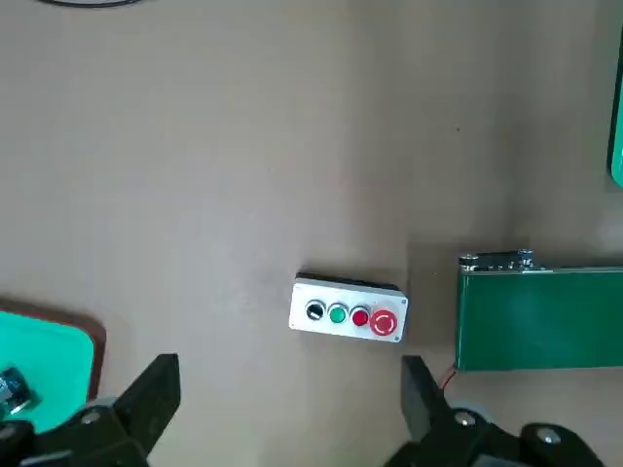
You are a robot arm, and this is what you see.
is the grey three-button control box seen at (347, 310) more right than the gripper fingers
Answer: yes
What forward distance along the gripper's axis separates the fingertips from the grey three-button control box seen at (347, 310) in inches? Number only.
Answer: 15
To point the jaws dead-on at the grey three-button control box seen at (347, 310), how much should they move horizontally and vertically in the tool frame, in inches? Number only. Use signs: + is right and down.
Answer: (2, 4)
